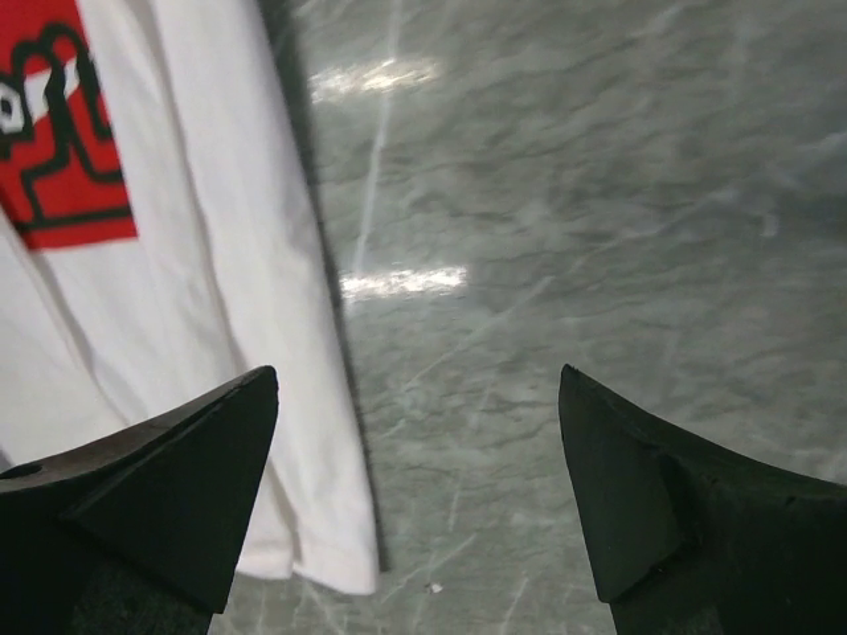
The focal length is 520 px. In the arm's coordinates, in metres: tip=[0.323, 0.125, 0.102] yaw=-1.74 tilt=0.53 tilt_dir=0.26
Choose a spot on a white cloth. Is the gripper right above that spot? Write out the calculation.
White cloth: at (122, 330)
Going straight down, the gripper lands at: (471, 281)
Error right in the picture ≈ -0.193 m
Error up in the picture ≈ -0.043 m
Picture right, in the arm's axes = (cos(yaw), sin(yaw)) = (cos(-1.74), sin(-1.74)) = (-0.168, -0.986)
Picture up, in the arm's axes = (-sin(yaw), cos(yaw)) = (0.986, -0.168)
Move = error right · picture right + error up · picture up = -0.193 · (-0.168, -0.986) + (-0.043) · (0.986, -0.168) = (-0.010, 0.198) m
Target = tip + move = (0.323, 0.125) + (-0.010, 0.198) = (0.313, 0.323) m
Distance to move = √((-0.010)² + 0.198²) = 0.198 m
Lined up (within 0.02 m)? 0.198 ≥ 0.02, so no
